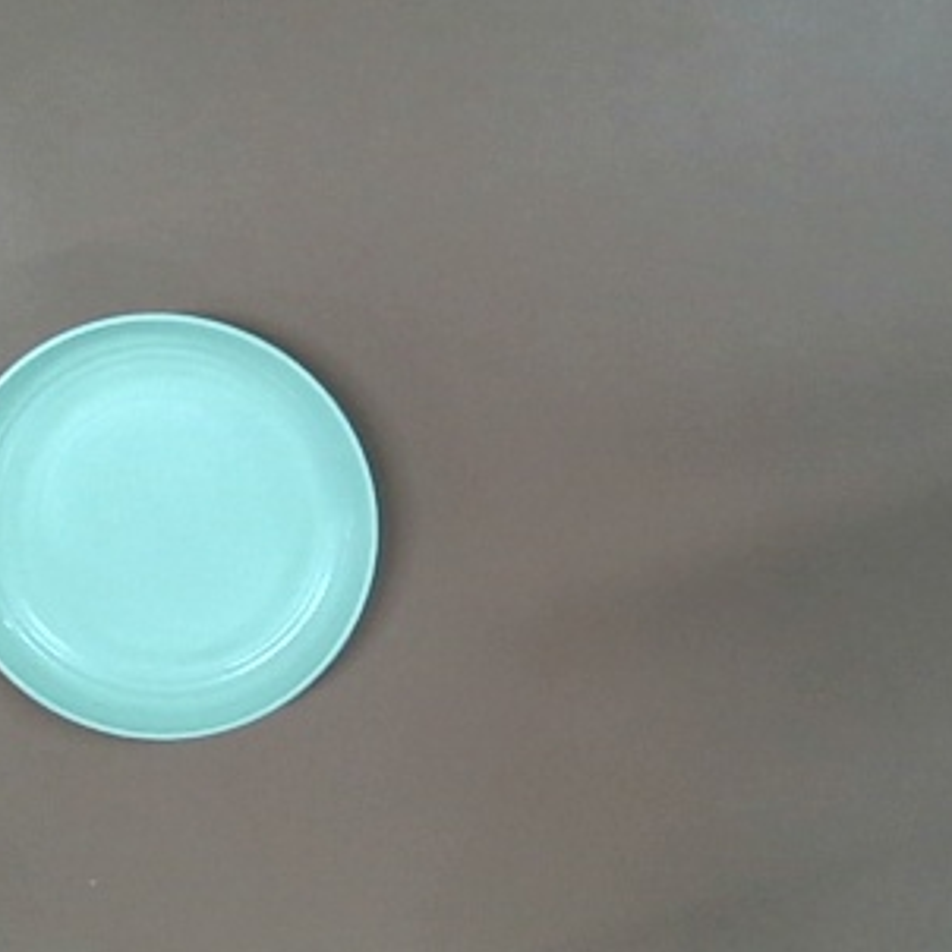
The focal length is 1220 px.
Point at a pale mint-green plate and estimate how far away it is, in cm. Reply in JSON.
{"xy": [162, 493], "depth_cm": 57.1}
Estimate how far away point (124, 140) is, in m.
0.543
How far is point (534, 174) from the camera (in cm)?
54.9
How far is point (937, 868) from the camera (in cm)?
62.7
